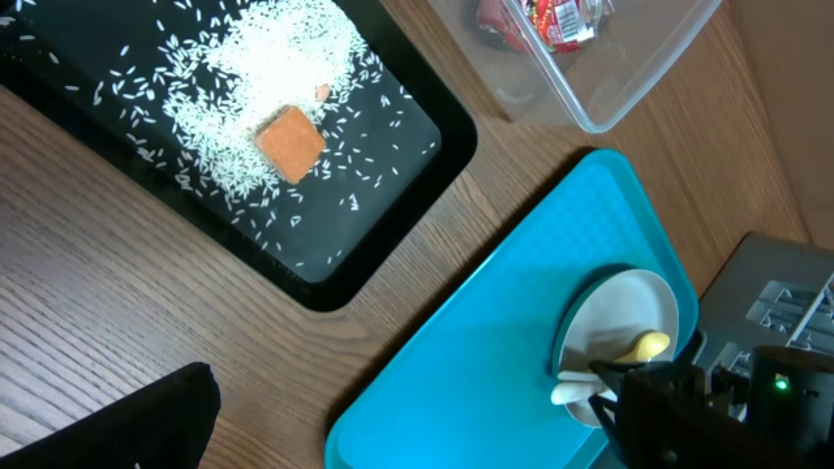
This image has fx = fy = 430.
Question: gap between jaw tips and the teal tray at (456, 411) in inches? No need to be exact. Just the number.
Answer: 14

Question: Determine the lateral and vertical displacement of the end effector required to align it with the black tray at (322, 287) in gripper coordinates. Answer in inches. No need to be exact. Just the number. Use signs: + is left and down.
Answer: (3, 4)

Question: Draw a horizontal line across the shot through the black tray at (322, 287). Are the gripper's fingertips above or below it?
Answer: below

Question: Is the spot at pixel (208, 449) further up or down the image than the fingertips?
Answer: down

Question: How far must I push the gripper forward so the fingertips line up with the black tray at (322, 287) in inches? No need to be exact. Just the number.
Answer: 8

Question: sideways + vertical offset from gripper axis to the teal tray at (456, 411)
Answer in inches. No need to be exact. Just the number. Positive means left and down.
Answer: (-1, 10)

